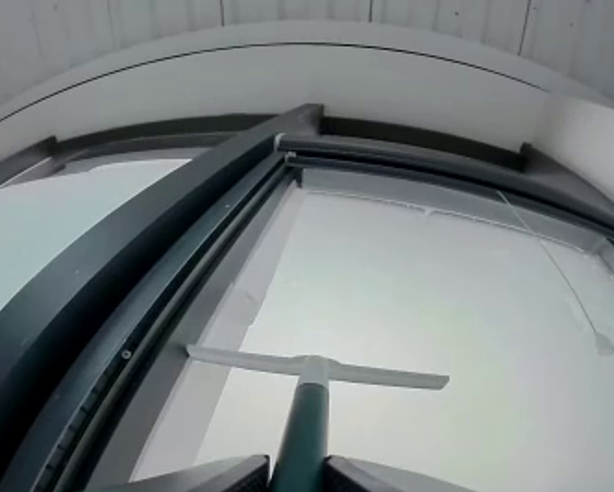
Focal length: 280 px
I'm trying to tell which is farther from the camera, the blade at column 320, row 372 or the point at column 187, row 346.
point at column 187, row 346
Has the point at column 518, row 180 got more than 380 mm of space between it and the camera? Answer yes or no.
yes
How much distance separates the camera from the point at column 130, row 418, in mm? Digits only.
154
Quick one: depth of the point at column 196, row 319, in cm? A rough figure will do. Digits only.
25
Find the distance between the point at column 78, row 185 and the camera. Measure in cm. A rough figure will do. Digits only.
73
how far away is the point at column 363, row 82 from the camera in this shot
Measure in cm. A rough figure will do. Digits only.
113
